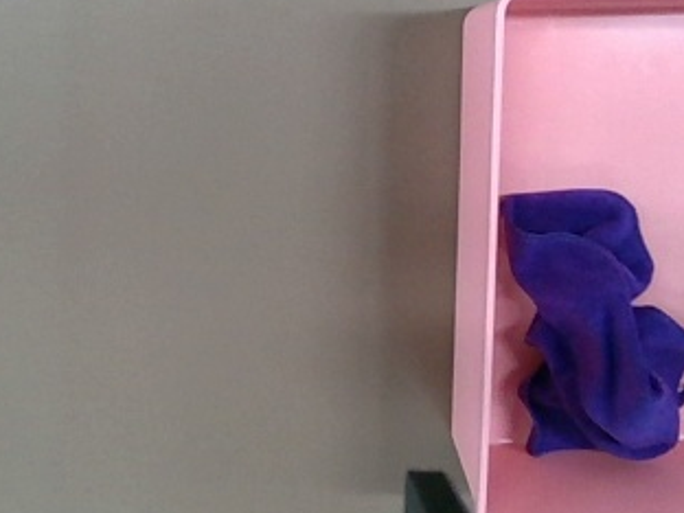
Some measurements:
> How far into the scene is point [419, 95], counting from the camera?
about 554 millimetres
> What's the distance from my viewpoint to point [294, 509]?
about 622 millimetres
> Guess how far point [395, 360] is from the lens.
about 601 millimetres
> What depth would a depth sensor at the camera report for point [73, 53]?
about 517 millimetres
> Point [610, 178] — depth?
about 584 millimetres
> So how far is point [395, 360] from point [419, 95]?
about 182 millimetres
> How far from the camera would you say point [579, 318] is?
about 554 millimetres
